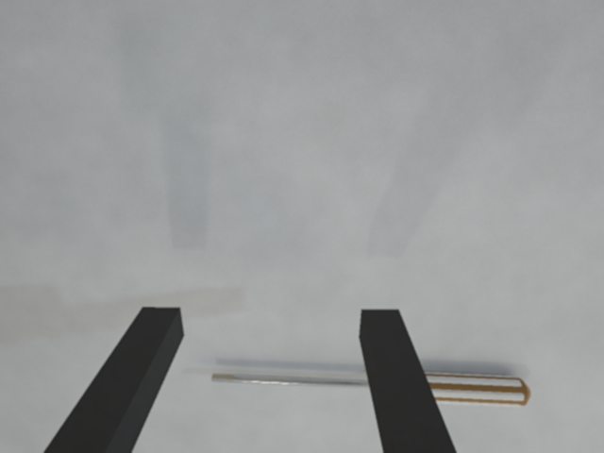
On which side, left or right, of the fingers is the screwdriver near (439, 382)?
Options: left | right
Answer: right
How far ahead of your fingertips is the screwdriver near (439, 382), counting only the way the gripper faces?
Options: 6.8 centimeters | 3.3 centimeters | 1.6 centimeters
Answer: 1.6 centimeters
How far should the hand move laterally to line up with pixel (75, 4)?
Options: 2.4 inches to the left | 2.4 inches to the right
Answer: 2.4 inches to the left
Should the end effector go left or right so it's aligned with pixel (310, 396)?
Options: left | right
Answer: right
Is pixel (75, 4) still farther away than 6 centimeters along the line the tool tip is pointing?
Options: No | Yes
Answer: No
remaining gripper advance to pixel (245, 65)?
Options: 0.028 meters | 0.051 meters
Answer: 0.028 meters
